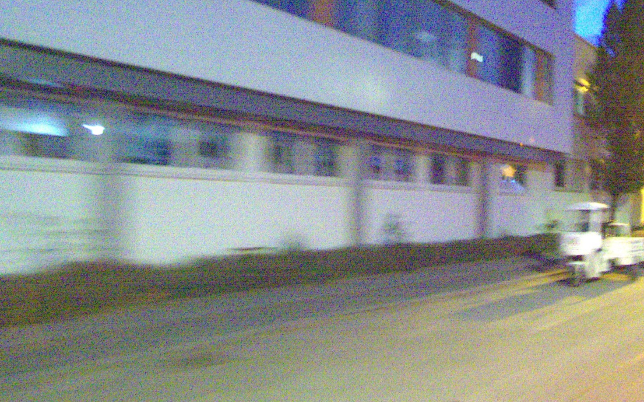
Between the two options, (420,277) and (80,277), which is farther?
(420,277)

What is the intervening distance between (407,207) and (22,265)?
891 centimetres

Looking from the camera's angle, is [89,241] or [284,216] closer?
[89,241]

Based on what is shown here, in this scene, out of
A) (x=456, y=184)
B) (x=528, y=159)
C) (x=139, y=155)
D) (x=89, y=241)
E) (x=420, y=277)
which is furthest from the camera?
(x=528, y=159)

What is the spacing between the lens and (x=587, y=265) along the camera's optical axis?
856cm

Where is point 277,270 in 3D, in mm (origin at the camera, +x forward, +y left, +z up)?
(7589, 759, -1171)

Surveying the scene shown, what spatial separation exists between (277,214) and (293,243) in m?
1.37

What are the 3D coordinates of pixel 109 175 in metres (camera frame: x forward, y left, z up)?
(7.31, 3.46, 0.40)

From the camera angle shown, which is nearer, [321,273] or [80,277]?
[80,277]

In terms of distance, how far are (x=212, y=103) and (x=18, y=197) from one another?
335 centimetres

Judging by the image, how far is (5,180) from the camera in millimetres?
6899

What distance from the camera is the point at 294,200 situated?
32.9 feet

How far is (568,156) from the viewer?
18.4m

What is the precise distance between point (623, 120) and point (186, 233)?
17635 mm

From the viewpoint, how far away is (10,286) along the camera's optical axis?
5.83m

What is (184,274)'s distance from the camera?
6781mm

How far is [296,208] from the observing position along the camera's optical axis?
10065mm

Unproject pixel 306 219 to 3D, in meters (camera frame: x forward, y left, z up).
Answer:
(10.22, 0.36, -0.42)

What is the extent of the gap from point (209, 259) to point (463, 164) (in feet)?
32.7

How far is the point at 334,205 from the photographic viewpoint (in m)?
10.7

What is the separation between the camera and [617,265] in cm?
933

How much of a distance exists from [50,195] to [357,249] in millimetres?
6253

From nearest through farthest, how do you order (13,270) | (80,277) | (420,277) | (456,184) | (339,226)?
1. (80,277)
2. (13,270)
3. (420,277)
4. (339,226)
5. (456,184)
